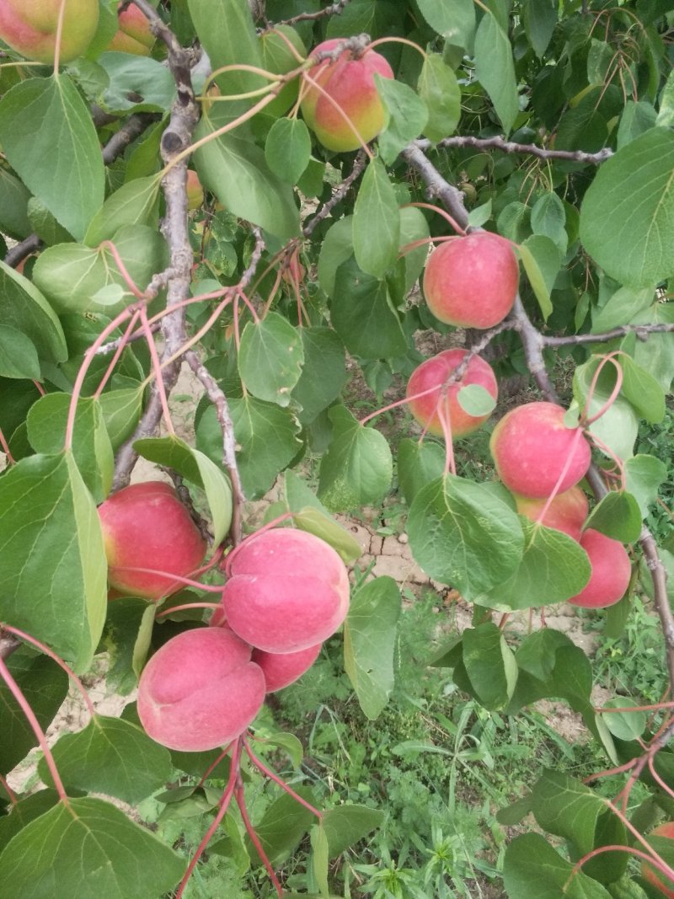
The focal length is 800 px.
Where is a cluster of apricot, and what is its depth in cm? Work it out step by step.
Position in the image: (525, 428)
Endpoints: (433, 250), (603, 606)
Apparent size = √((603 - 433)² + (606 - 250)²) = 395 px
True size ≈ 21.1 cm
Depth = focal length × true size / apparent size = 800 × 21.1 / 395 = 42.7 cm
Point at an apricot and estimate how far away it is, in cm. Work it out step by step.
Position in the image: (285, 591)
Endpoints: (225, 614), (345, 567)
Apparent size = √((345 - 225)² + (614 - 567)²) = 129 px
True size ≈ 4.6 cm
Depth = focal length × true size / apparent size = 800 × 4.6 / 129 = 28.5 cm
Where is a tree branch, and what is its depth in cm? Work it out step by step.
Position in the image: (519, 149)
Endpoints: (416, 140), (612, 155)
Apparent size = √((612 - 416)² + (155 - 140)²) = 197 px
True size ≈ 11.7 cm
Depth = focal length × true size / apparent size = 800 × 11.7 / 197 = 47.5 cm
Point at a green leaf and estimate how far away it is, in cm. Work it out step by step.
Position in the image: (371, 642)
Endpoints: (369, 717), (378, 577)
Apparent size = √((378 - 369)² + (717 - 577)²) = 140 px
True size ≈ 6.0 cm
Depth = focal length × true size / apparent size = 800 × 6.0 / 140 = 34.3 cm
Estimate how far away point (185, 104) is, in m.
0.377
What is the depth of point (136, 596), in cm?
33.1
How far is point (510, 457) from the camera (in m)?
0.402
